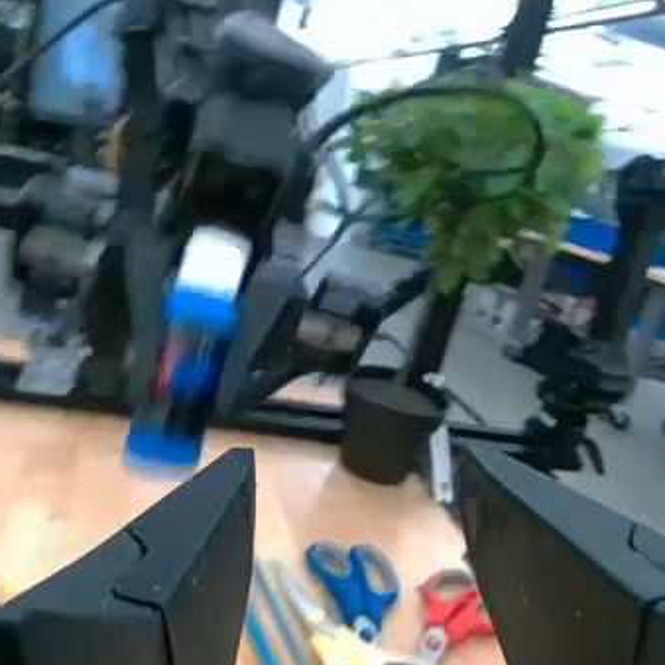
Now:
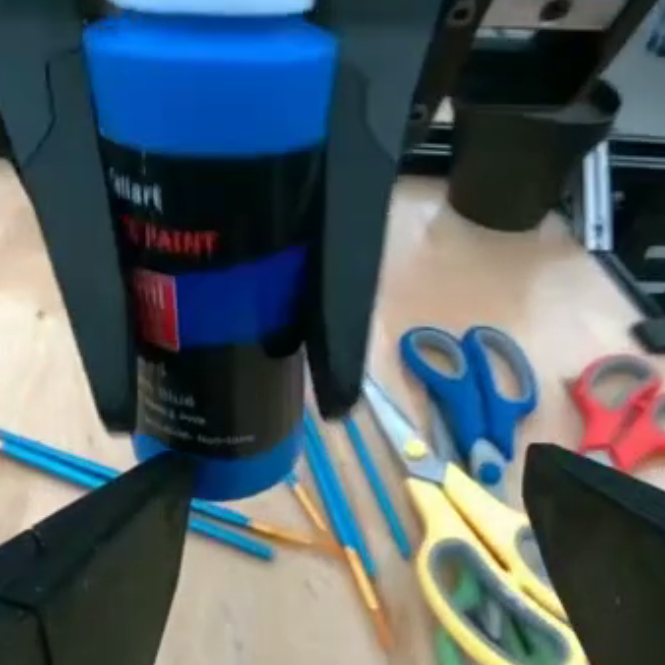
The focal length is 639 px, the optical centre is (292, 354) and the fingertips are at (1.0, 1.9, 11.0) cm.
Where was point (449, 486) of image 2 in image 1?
[339, 639]
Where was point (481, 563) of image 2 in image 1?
out of view
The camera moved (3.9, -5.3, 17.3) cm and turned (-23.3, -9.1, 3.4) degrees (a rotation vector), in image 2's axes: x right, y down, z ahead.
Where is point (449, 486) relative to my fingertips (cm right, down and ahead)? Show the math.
Same point in image 1: (339, 639)
Lens distortion: small
With the camera's turn undone = (339, 639) rotated by (23.3, 9.1, -3.4) degrees = (444, 359)
Shift in y = 359 - 486 = -127 px
Pixels from centre = 359 - 354 = 5 px
Depth = (focal length × move down - pixels from centre × move ahead) / shift = (639 × (-5.3) - 5 × 17.3) / (-127) = (-3386.7 - 86.5) / (-127) = -3473.2 / (-127) = 27.3 cm
Right of the camera = (x - centre x) × depth / focal length = (449 - 292) × 27.3 / 639 = 6.7 cm
Down from the camera = (y - centre y) × depth / focal length = (486 - 354) × 27.3 / 639 = 5.6 cm
From the fingertips = (right, down, depth) - fingertips = (6.7, 5.6, 27.3) - (1.0, 1.9, 11.0) = (5.7, 3.7, 16.3) cm
Between the fingers? no
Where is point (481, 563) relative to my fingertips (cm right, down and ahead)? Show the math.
Same point in image 1: out of view, so can't triangulate
Estimated depth ≈ 25.0 cm
Right of the camera = (x - centre x) × depth / focal length = (481 - 292) × 25.0 / 639 = 7.4 cm
Down from the camera = (y - centre y) × depth / focal length = (563 - 354) × 25.0 / 639 = 8.2 cm
From the fingertips = (right, down, depth) - fingertips = (7.4, 8.2, 25.0) - (1.0, 1.9, 11.0) = (6.4, 6.3, 14.0) cm
Between the fingers? no
